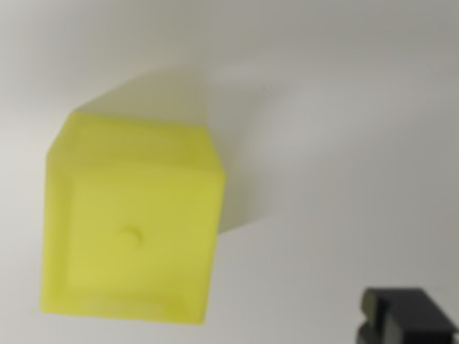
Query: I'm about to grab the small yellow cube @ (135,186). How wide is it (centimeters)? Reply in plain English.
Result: It's about 5.2 centimetres across.
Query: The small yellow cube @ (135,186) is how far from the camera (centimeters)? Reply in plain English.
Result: Maybe 16.0 centimetres.
